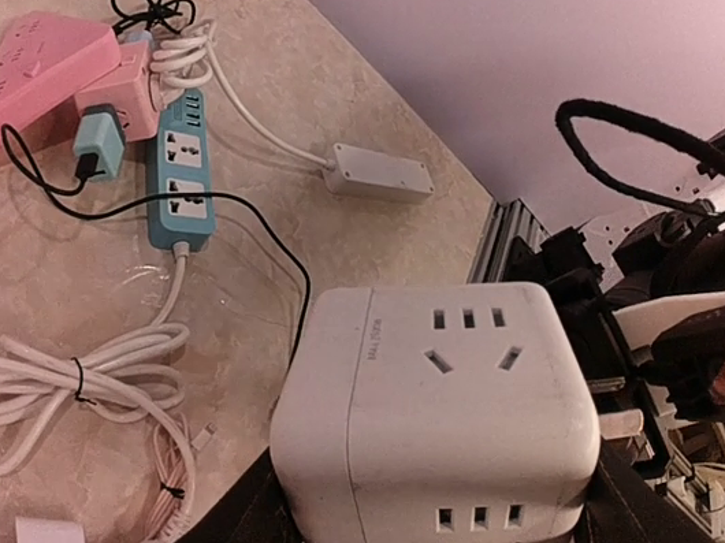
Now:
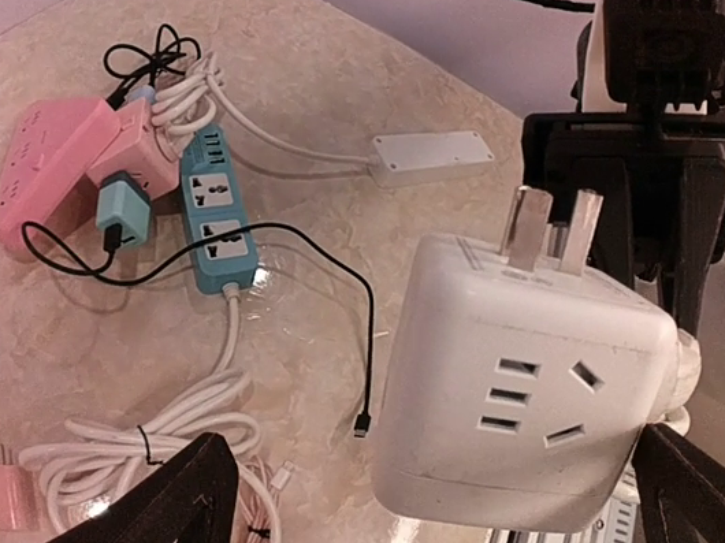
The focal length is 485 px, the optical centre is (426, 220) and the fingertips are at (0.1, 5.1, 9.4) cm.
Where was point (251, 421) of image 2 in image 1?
[179, 379]
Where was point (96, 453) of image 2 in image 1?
[28, 375]
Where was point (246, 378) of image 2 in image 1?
[183, 336]
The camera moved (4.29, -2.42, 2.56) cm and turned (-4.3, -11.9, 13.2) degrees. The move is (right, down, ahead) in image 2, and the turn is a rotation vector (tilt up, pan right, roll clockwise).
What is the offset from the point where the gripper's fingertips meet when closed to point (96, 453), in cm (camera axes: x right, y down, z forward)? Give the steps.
Same point in image 1: (28, 375)
Lens distortion: large, but it mostly cancels out here
With the camera's turn undone = (28, 375) rotated by (4.3, 11.9, -13.2) degrees = (214, 383)
Disparity in x = 214 - 96 = 118 px
Pixels from centre = 214 - 426 = -212 px
Depth = (focal length * move right - pixels from centre * move ahead) / disparity = (485 * 4.29 - (-212) * 2.56) / 118 = (2080.65 - (-542.72)) / 118 = 2623.37 / 118 = 22.2 cm
Right of the camera ≈ -20.0 cm
Down from the camera ≈ 14.1 cm
From the fingertips = (right, down, depth) - fingertips = (-20.0, 14.1, 22.2) - (0.1, 5.1, 9.4) = (-20.1, 9.0, 12.8) cm
Between the fingers? no
